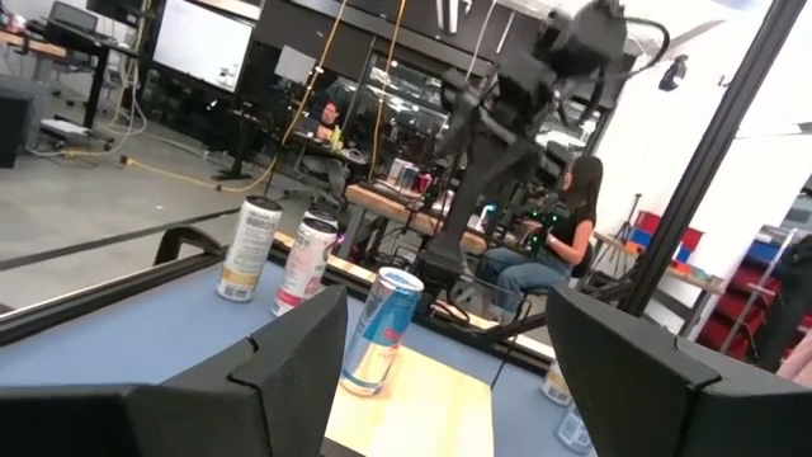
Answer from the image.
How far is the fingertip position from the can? 32.1 cm.
